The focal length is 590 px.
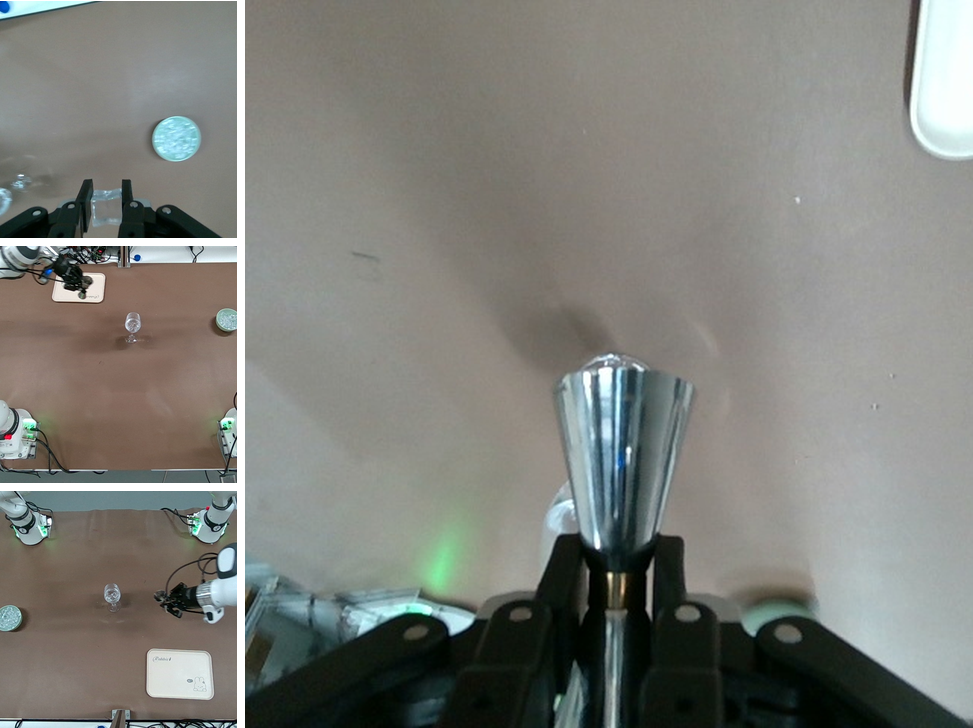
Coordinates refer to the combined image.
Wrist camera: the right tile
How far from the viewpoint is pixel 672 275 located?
0.42 metres

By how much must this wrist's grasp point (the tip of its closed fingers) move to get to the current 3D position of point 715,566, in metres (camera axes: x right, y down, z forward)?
(0.137, 0.199, 0.588)

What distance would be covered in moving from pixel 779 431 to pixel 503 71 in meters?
0.37

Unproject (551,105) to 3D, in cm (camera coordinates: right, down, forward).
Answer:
(-3.3, -14.9, 34.2)

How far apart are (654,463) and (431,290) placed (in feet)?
1.15

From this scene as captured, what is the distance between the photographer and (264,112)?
0.37m

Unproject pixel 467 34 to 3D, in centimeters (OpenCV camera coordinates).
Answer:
(-7.5, -17.6, 32.1)

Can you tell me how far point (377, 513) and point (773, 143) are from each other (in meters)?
0.63

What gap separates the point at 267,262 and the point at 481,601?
639 millimetres

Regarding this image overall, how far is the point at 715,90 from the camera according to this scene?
324mm

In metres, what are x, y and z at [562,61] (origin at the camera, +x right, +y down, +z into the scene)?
(-0.025, -0.165, 0.324)

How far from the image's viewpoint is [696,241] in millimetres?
398

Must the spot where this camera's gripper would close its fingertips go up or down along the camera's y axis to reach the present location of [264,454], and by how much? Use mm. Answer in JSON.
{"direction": "down", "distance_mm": 33}

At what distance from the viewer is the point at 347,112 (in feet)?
1.19

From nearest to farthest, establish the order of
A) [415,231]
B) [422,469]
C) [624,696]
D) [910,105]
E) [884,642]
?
[624,696], [910,105], [415,231], [422,469], [884,642]

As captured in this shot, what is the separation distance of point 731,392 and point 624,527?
14.67 inches

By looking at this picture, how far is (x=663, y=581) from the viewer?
0.13 metres

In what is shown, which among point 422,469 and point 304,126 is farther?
point 422,469

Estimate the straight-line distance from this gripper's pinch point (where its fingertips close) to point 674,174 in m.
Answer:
0.27

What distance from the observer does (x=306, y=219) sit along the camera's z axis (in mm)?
423

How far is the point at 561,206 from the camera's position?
391 millimetres

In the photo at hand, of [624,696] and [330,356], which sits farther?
[330,356]

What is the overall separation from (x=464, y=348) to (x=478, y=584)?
49.8cm

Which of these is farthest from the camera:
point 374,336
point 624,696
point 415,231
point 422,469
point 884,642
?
point 884,642

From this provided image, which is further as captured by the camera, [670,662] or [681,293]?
[681,293]

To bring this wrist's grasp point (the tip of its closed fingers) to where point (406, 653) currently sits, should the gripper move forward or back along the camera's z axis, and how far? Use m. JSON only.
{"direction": "back", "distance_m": 0.057}

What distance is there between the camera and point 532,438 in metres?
0.58
